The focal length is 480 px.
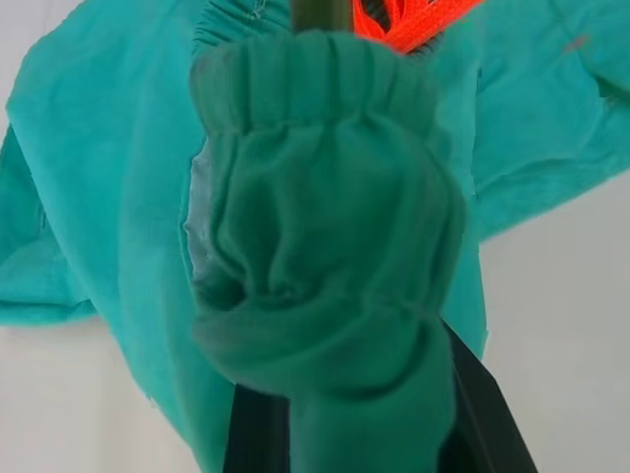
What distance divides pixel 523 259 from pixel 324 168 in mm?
127

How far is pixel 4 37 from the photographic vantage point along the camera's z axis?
0.873 feet

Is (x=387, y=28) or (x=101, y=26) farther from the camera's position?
(x=101, y=26)

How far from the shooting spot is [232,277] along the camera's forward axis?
66 millimetres

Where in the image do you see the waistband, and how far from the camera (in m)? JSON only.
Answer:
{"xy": [319, 257], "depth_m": 0.060}

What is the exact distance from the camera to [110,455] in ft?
0.606

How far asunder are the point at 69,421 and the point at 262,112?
18.3cm

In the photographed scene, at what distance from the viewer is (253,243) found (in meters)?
0.062

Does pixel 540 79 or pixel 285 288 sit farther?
pixel 540 79

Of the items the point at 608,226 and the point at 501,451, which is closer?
the point at 501,451

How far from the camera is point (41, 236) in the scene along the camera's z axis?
191 mm

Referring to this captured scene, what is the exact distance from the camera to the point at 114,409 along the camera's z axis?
188 millimetres

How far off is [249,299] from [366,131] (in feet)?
0.088

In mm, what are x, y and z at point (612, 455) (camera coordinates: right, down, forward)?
(91, 67, 146)

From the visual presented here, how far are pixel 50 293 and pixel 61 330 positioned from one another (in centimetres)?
2.4

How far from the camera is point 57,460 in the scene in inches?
7.45

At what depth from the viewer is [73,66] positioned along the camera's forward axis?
0.174 meters

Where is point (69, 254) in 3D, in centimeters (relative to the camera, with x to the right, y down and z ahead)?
(-8.5, 0.6, 16.5)
